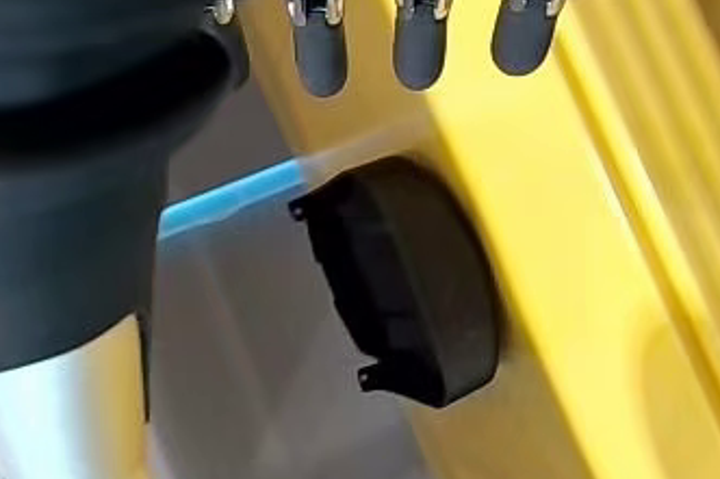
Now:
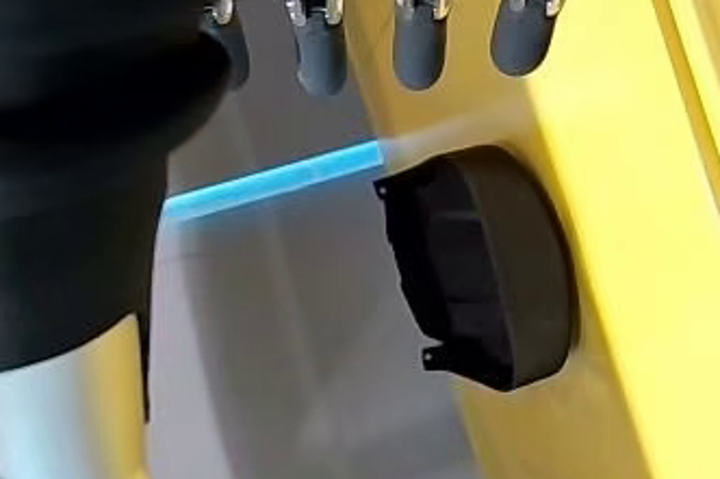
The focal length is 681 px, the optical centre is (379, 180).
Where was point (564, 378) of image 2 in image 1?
[497, 387]
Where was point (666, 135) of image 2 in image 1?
[562, 135]
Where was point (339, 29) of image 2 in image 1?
on the gripper
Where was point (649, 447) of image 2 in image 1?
[588, 447]
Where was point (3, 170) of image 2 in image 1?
on the gripper
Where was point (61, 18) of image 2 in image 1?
on the gripper
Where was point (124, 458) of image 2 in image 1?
on the gripper
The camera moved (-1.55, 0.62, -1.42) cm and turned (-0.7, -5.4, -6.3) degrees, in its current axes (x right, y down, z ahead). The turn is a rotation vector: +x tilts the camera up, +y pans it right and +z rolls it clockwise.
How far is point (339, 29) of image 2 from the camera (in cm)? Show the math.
Same point in image 1: it moves with the camera, so can't triangulate
Depth by eye ~ 17.8 cm
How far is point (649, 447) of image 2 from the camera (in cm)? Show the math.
Same point in image 1: (588, 447)
Lens distortion: small
Corrected for the turn = (588, 447) rotated by (0.7, 5.4, 6.3) degrees = (628, 471)
Shift in y = 471 - 447 = 24 px
Pixels from centre = 471 - 180 = 291 px
Depth = (focal length * move down - pixels from centre * move ahead) / shift = (681 * 0.62 - 291 * (-1.42)) / 24 = (422.22 - (-413.22)) / 24 = 835.44 / 24 = 34.8 cm
